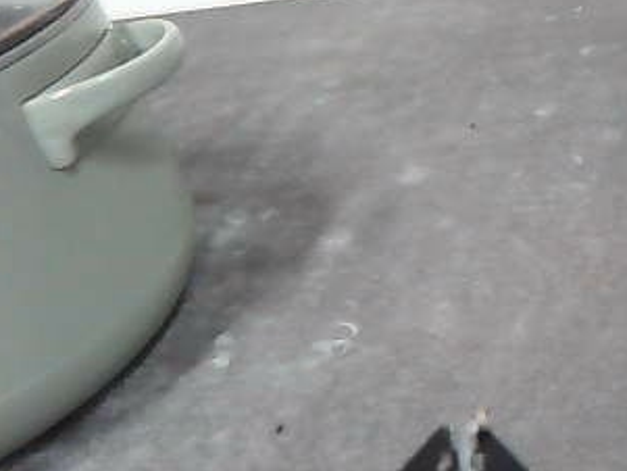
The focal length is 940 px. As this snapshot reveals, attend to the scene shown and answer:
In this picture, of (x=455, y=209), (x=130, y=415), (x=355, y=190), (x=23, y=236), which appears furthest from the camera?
(x=355, y=190)

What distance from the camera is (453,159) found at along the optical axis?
0.486 meters

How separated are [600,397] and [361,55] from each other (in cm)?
40.0

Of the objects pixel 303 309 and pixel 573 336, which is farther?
pixel 303 309

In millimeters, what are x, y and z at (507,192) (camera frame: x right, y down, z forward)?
(92, -21, 441)

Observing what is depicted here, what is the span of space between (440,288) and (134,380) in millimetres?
128

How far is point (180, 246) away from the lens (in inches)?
15.72

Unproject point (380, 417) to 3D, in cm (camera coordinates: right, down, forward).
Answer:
(2.3, 6.4, 32.9)

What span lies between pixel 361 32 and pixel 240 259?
29.9cm

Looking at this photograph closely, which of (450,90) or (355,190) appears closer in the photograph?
(355,190)

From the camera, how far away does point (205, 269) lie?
454 millimetres

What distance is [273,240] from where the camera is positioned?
0.463 meters

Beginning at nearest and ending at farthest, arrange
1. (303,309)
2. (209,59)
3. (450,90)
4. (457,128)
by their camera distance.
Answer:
(303,309), (457,128), (450,90), (209,59)

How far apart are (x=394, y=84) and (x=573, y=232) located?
0.230 m

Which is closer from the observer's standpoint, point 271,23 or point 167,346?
point 167,346

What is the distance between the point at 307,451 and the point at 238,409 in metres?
0.041

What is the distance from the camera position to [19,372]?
0.333 meters

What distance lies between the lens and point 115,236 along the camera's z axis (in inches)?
14.06

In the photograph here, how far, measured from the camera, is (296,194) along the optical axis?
49.8cm

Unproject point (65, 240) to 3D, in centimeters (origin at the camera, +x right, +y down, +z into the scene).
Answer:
(-8.3, 0.2, 34.0)

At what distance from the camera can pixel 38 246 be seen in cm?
33.2

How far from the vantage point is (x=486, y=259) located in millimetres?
397

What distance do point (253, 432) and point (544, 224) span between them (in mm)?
159
